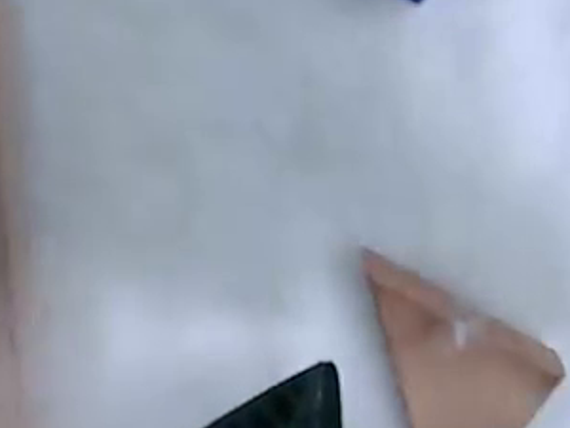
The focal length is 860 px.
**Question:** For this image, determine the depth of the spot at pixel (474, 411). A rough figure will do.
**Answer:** Approximately 14 cm

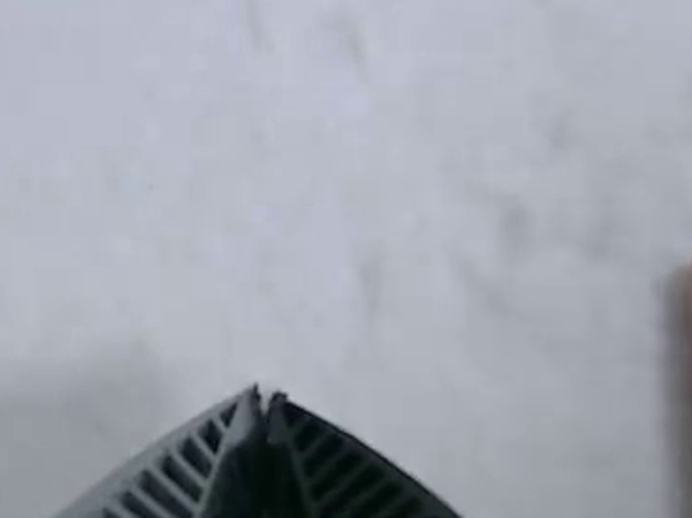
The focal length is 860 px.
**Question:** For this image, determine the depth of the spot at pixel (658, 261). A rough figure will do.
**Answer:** Approximately 15 cm

